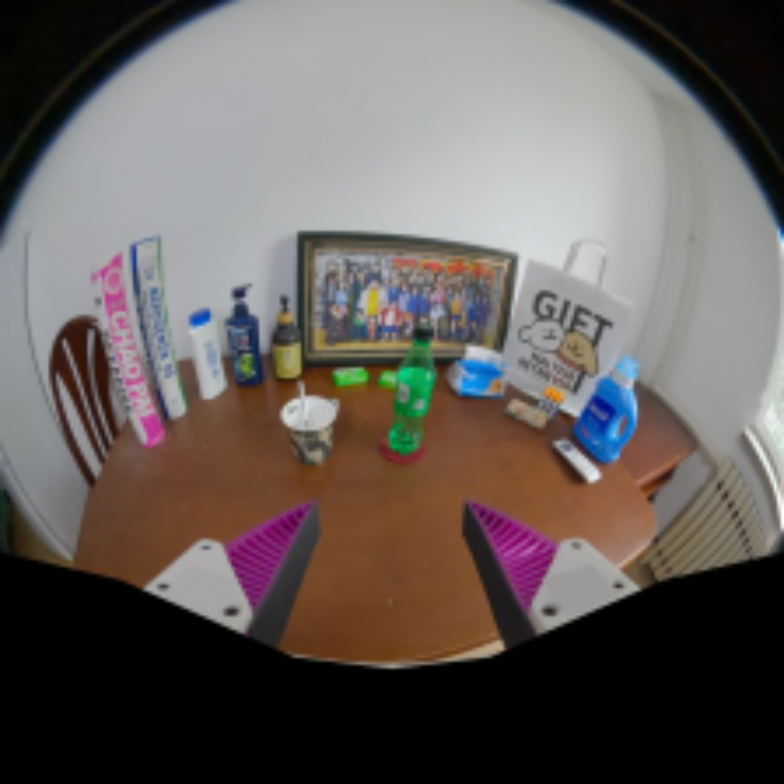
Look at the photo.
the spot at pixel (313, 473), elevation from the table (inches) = 0
